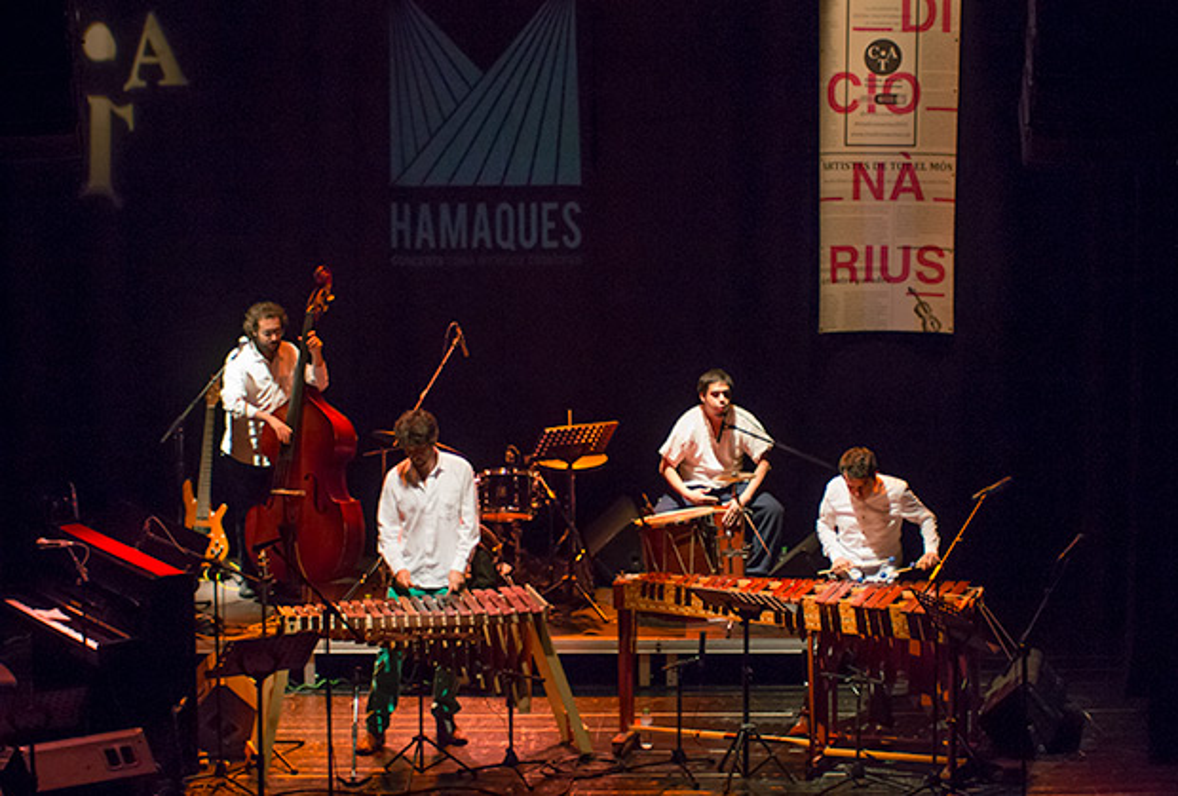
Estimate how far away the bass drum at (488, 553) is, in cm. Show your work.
Edge pixels: (484, 525), (471, 589)
Physical size: about 36.2 cm
Apparent size = sqrt((484 - 471)^2 + (589 - 525)^2) = 65 px
Focal length: about 2610 px
Distance from the camera = focal length * physical size / apparent size = 2610 * 36.2 / 65 = 1453.6 cm
